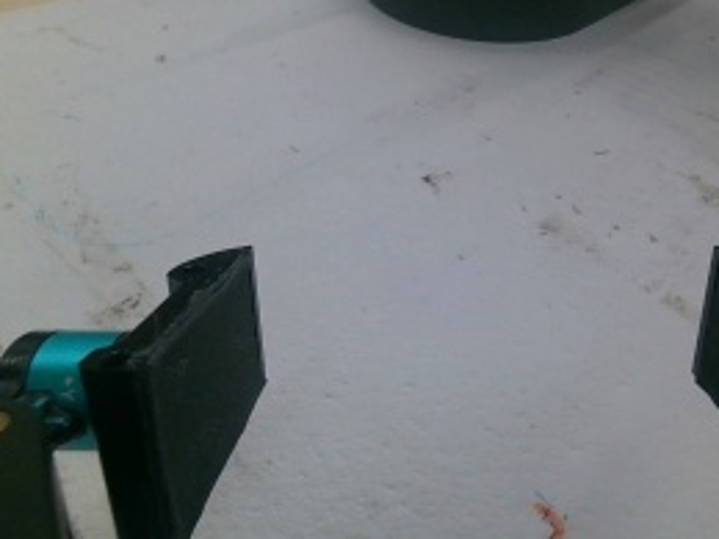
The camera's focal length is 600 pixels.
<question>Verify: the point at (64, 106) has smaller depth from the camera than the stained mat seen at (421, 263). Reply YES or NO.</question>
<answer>NO.</answer>
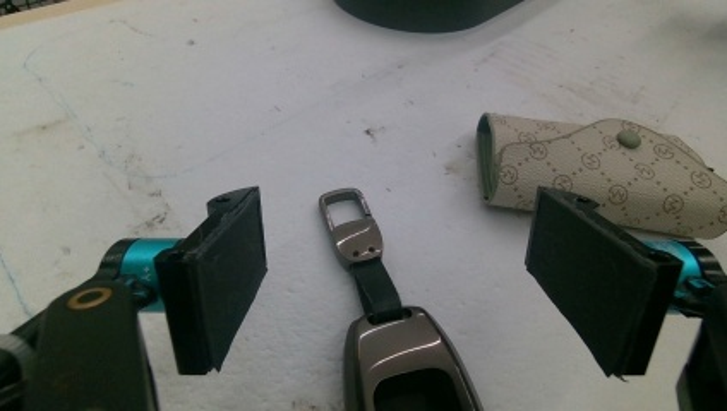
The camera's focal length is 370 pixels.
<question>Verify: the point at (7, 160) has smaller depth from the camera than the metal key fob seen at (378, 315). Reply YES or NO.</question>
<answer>NO.</answer>
